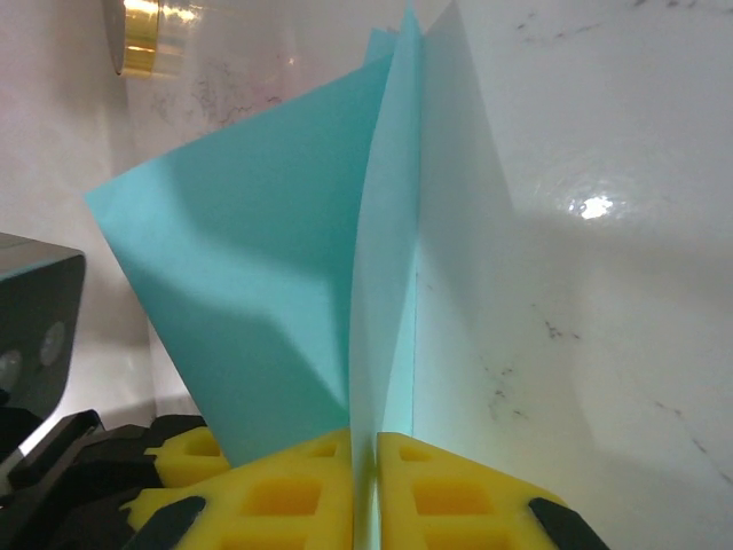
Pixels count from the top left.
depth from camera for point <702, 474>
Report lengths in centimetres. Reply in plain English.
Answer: From the viewpoint of this photo, point <702, 474> is 6.1 cm away.
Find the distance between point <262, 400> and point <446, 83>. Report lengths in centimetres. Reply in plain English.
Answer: Between point <262, 400> and point <446, 83>, the distance is 8.4 cm.
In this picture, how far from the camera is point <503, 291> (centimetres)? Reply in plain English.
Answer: Looking through the camera, point <503, 291> is about 8.7 cm away.
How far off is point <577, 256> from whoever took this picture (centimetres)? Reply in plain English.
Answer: Point <577, 256> has a depth from the camera of 7.3 cm.
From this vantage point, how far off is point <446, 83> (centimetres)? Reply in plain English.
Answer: The depth of point <446, 83> is 9.3 cm.
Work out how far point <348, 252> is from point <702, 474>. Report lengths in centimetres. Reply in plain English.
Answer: Going straight from point <348, 252> to point <702, 474> covers 7.7 cm.
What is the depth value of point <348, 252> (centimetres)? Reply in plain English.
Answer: The depth of point <348, 252> is 10.9 cm.
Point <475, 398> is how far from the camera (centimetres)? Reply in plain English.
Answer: Relative to the camera, point <475, 398> sits at a depth of 9.6 cm.
